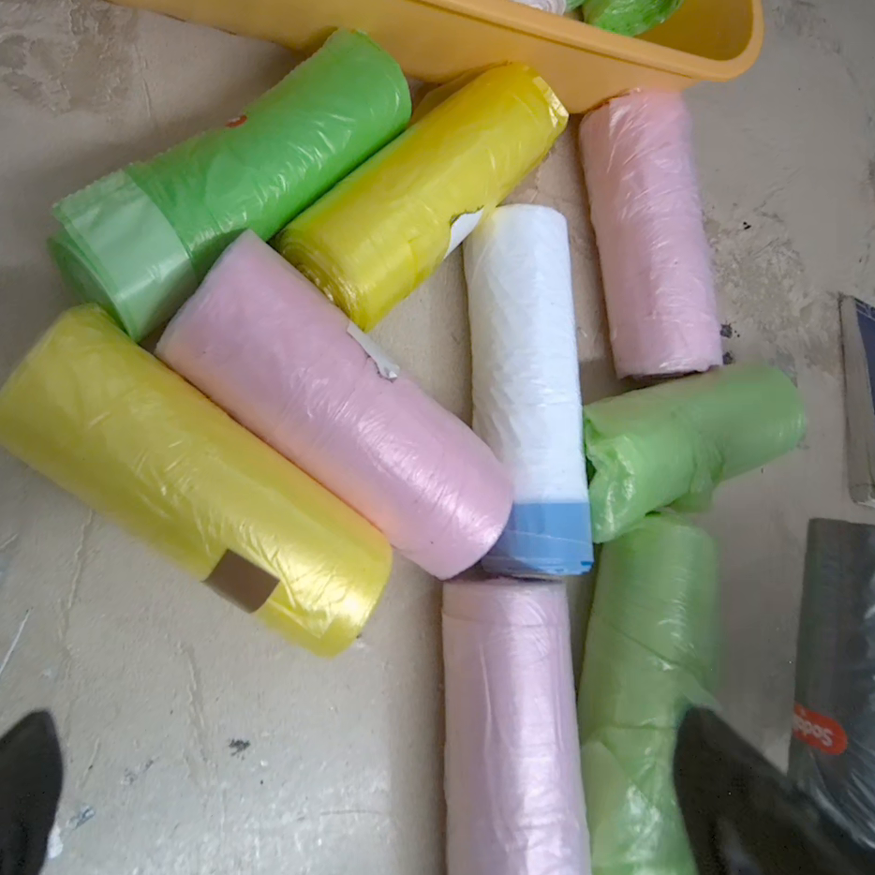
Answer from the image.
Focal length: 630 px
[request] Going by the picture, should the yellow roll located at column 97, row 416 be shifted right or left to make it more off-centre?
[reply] left
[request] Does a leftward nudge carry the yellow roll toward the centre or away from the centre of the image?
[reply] away from the centre
